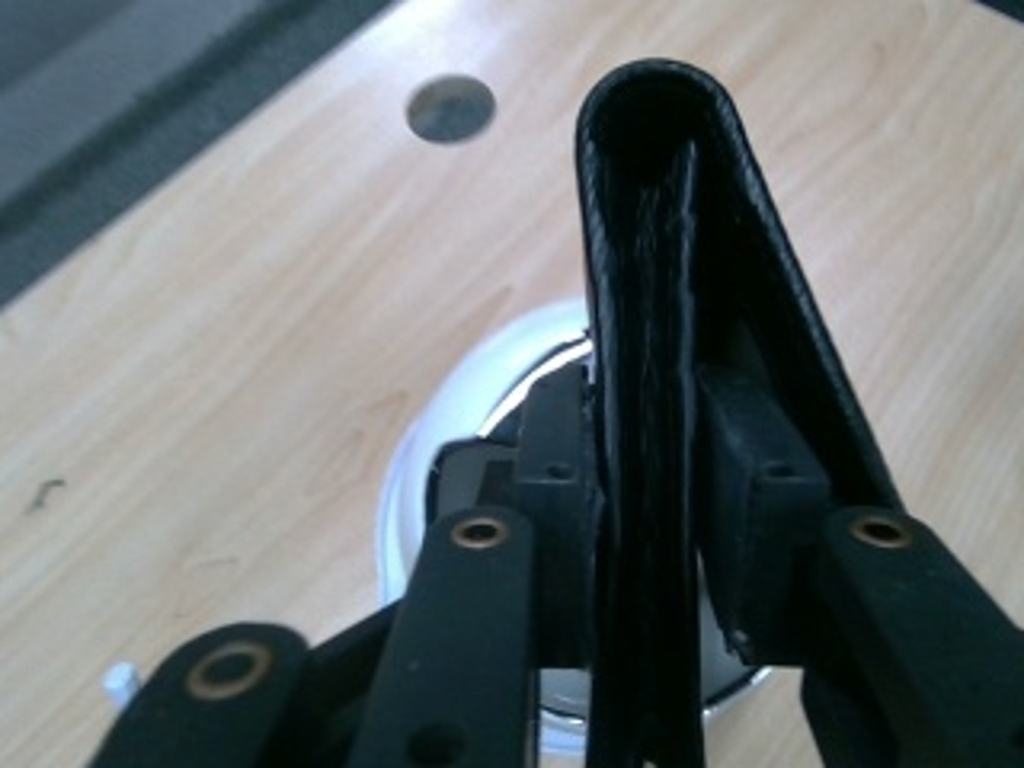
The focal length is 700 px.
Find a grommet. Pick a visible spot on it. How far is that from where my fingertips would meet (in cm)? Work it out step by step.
Where the fingertips would meet: pixel (629, 430), depth ~ 11.4 cm
Grommet: pixel (452, 107), depth ~ 37.9 cm
Ahead = object depth - fingertip depth = 37.9 - 11.4 = 26.5 cm
Right of the fingertips ~ -7.4 cm
Down from the fingertips ~ -15.9 cm
Straight-line distance = sqrt(ahead**2 + right**2 + down**2) = sqrt(26.5**2 + (-7.4)**2 + (-15.9)**2) = 31.8 cm
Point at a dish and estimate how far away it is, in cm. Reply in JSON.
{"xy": [420, 465], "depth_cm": 19.1}
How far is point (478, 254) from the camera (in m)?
0.34
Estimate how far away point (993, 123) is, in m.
0.36
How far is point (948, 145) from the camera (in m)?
0.36
